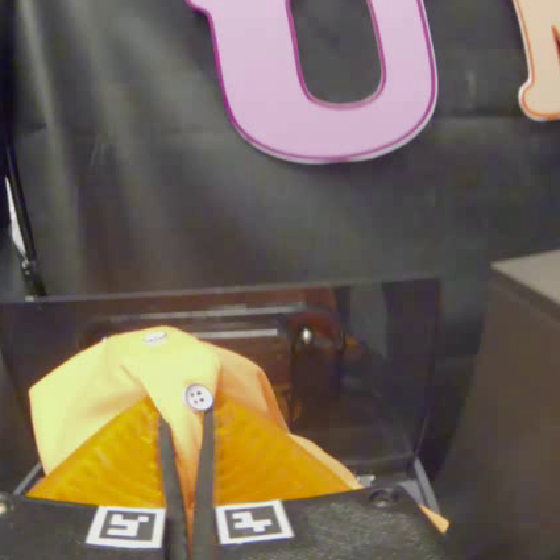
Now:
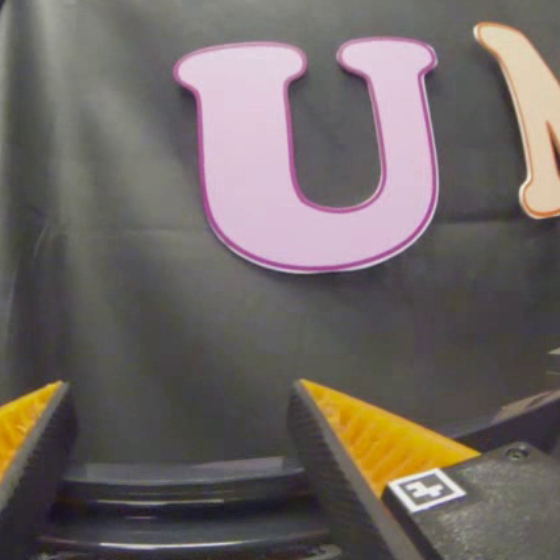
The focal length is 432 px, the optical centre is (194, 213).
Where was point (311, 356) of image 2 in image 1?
[331, 233]
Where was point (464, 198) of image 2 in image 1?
[465, 96]
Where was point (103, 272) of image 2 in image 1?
[150, 175]
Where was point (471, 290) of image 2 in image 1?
[471, 181]
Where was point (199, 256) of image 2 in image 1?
[227, 152]
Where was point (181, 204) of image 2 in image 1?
[207, 109]
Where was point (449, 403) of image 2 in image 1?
[453, 283]
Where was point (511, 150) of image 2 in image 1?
[513, 52]
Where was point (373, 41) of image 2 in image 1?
out of view
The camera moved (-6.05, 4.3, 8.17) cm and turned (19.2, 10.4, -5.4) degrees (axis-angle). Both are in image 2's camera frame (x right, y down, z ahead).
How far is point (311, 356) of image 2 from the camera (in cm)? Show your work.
Same point in image 1: (331, 233)
Lens distortion: too large to triangulate
Estimated depth ≈ 39.5 cm
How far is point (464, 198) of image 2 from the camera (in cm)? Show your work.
Same point in image 1: (465, 96)
Lens distortion: too large to triangulate
Estimated depth ≈ 41.8 cm
